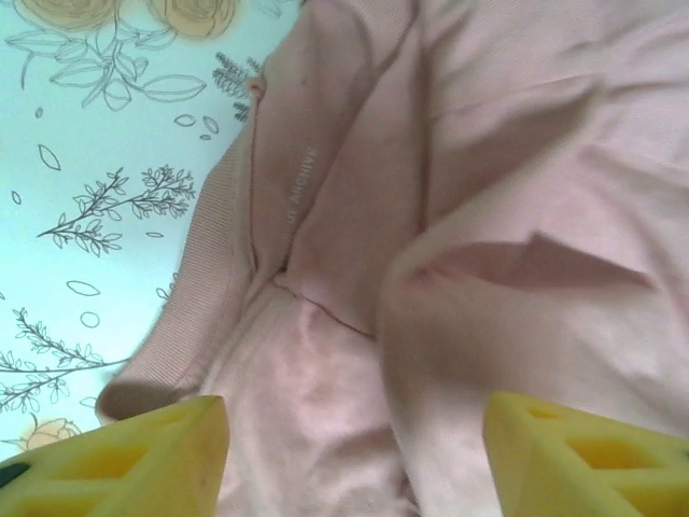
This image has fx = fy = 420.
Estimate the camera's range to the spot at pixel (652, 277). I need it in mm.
141
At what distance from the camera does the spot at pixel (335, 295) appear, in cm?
14.5
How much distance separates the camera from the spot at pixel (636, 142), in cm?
14.1
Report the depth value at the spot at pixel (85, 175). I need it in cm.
14.1
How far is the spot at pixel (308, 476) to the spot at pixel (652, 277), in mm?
141
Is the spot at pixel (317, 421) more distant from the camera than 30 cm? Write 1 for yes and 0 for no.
0
